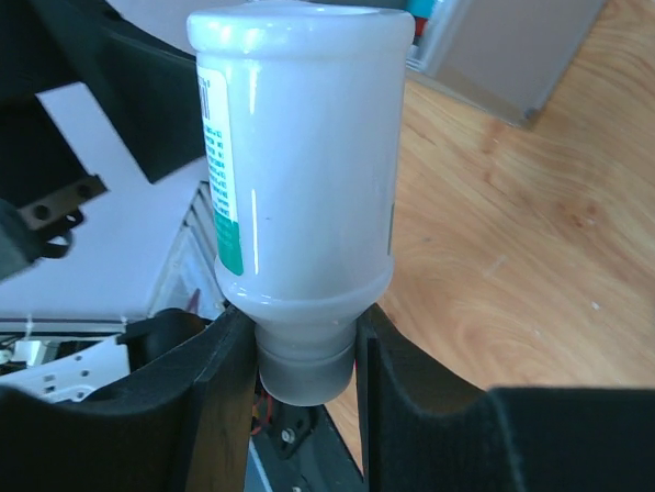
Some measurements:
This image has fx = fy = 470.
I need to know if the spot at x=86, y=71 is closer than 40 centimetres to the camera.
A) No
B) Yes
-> B
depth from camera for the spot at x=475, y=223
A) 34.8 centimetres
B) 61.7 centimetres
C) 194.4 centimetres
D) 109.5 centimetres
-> A
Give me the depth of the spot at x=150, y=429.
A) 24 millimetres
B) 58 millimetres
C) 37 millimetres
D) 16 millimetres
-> B
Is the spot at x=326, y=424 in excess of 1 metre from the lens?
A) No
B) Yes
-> A
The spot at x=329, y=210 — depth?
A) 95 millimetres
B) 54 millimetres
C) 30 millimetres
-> A
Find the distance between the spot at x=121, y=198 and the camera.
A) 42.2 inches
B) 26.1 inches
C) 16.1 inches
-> B
